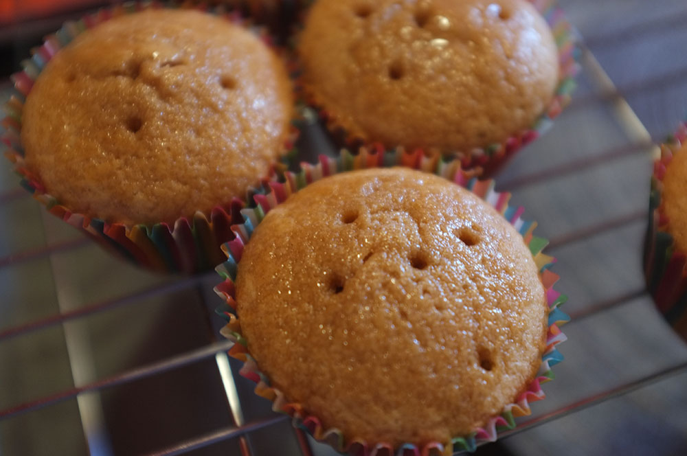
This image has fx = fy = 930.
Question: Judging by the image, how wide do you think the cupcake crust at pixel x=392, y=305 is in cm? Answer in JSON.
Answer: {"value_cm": 6.4}

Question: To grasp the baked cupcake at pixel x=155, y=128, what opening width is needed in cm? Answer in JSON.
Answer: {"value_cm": 6.6}

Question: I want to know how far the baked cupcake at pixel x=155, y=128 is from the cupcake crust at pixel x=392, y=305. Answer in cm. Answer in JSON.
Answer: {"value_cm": 7.0}

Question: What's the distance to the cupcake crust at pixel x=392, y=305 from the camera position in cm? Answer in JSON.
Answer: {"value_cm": 18.6}

